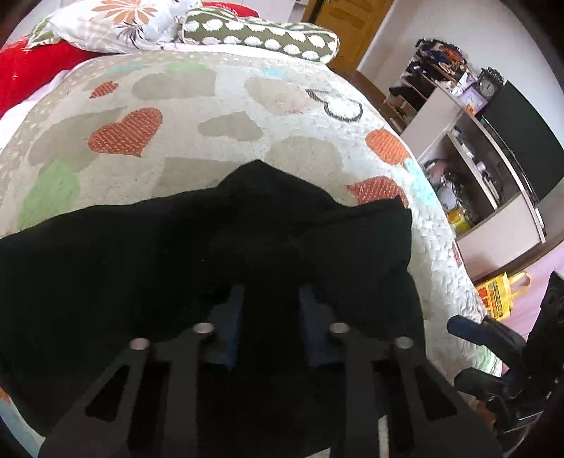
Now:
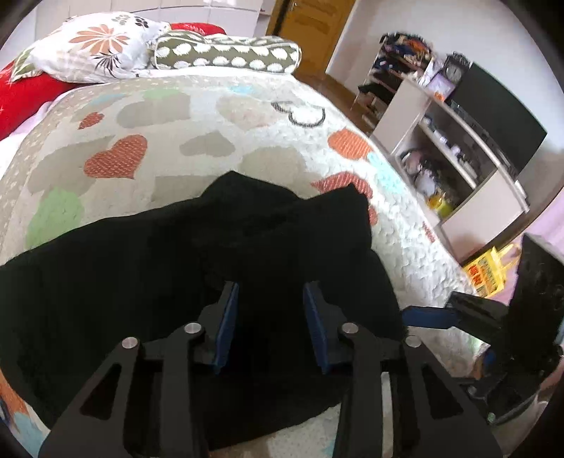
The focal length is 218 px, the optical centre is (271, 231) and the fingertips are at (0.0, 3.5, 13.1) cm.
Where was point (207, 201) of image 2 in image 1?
[225, 193]
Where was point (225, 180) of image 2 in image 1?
[248, 170]
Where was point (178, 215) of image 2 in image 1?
[189, 208]
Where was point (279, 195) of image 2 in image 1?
[309, 195]
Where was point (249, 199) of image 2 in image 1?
[275, 196]
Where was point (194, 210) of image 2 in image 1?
[208, 203]
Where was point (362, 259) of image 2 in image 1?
[396, 280]
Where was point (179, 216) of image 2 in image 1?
[189, 209]
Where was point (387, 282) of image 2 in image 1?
[418, 308]
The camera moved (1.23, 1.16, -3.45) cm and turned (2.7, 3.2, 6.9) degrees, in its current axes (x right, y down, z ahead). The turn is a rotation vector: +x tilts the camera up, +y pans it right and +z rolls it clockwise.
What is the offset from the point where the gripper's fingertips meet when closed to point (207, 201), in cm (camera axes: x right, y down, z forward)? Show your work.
Match in image 1: (225, 193)
Lens distortion: small
Corrected for the turn = (225, 193) rotated by (-2.7, -3.2, -6.9) degrees = (209, 210)
Shift in y = 210 - 201 = 9 px, too small to triangulate
Depth ≈ 18.2 cm
Right of the camera ≈ -5.5 cm
Down from the camera ≈ -2.6 cm
Offset = (right, down, depth) - fingertips = (-5.5, -2.6, 18.2) - (0.0, 3.5, 13.1) = (-5.5, -6.1, 5.1) cm
If I closed now, would that point be between the fingertips? no
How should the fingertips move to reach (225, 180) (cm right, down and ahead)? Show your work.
Match in image 1: (248, 170)
Lens distortion: small
Corrected for the turn = (248, 170) rotated by (-2.7, -3.2, -6.9) degrees = (229, 184)
Shift in x = 229 - 225 = 4 px, too small to triangulate
Depth ≈ 19.7 cm
Right of the camera ≈ -4.3 cm
Down from the camera ≈ -4.7 cm
Offset = (right, down, depth) - fingertips = (-4.3, -4.7, 19.7) - (0.0, 3.5, 13.1) = (-4.3, -8.2, 6.6) cm
If I closed now, would that point be between the fingertips? no
